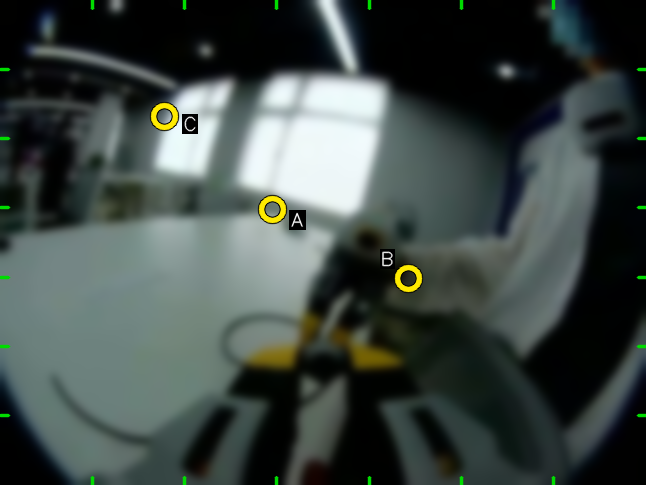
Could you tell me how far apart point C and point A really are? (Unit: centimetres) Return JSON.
{"result_cm": 325}
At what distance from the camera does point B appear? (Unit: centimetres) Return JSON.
{"result_cm": 32}
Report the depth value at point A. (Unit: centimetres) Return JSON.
{"result_cm": 266}
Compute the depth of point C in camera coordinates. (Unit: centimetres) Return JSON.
{"result_cm": 298}
